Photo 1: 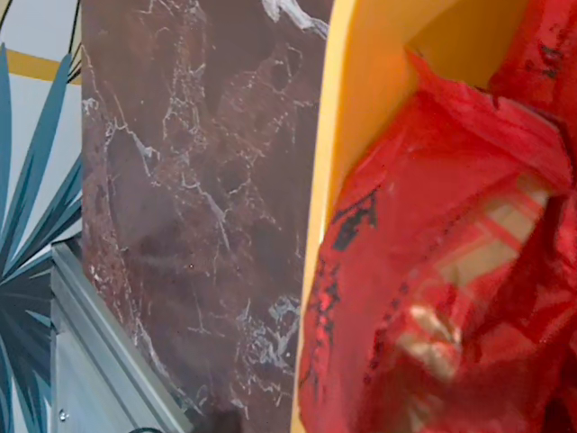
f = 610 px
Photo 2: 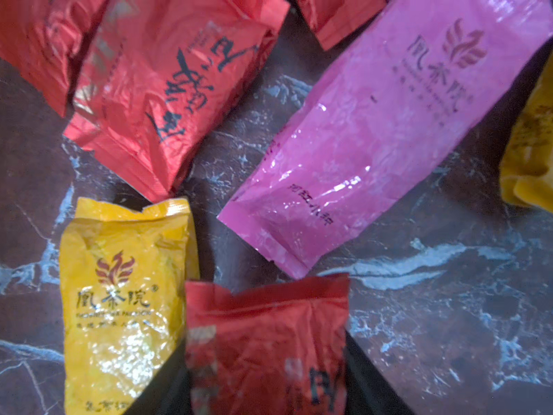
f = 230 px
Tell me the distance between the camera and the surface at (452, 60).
About 0.084 m.
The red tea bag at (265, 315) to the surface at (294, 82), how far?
Just about 0.103 m.
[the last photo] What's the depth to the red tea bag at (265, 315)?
Close to 0.072 m.
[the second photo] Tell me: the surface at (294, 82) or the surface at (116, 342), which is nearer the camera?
the surface at (116, 342)
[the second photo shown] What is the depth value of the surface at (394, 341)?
Around 0.141 m.
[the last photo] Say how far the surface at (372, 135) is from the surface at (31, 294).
I get 0.191 m.
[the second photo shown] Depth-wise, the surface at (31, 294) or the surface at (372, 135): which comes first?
Pretty sure it's the surface at (372, 135).
